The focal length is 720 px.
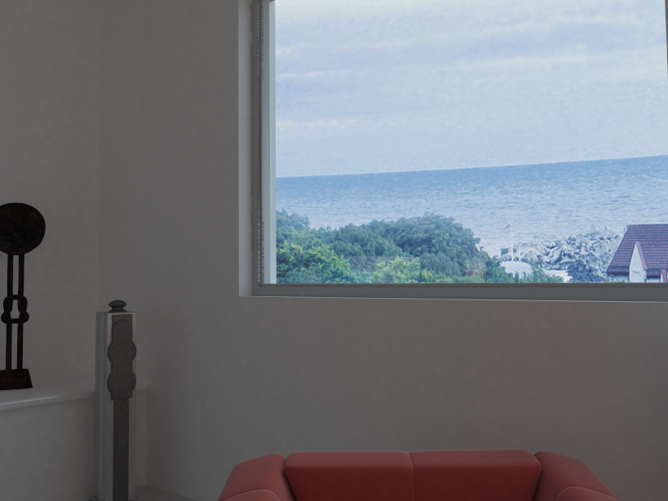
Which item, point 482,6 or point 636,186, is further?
point 482,6

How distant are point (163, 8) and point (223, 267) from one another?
1.78m

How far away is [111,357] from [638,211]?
9.47 feet

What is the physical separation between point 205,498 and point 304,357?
1.18 metres

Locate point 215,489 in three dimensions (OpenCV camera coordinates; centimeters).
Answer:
(-68, 137, 420)

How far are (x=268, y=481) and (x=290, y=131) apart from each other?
2341 mm

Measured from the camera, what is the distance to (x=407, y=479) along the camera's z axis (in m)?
2.18

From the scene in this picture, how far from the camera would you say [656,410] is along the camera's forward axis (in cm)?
260

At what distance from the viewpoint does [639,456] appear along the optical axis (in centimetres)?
263

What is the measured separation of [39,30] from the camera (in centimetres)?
483

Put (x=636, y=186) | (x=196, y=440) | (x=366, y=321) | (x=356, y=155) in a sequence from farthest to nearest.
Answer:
1. (x=196, y=440)
2. (x=356, y=155)
3. (x=366, y=321)
4. (x=636, y=186)

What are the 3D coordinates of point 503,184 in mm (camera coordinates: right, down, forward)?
(745, -288, 3156)

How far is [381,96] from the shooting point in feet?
11.9

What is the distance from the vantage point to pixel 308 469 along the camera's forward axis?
2.21 metres

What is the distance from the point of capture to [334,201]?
150 inches

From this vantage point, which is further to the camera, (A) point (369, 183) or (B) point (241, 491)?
(A) point (369, 183)

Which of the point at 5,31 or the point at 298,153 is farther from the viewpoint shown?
the point at 5,31

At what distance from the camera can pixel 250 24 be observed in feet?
13.9

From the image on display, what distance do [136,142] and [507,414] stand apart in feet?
10.1

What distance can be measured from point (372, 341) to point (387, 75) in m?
1.32

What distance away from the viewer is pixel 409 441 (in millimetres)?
3307

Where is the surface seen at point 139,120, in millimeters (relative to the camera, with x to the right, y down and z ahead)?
(-1287, -863, 4799)

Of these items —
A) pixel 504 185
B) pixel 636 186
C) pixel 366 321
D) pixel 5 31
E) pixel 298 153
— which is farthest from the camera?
pixel 5 31
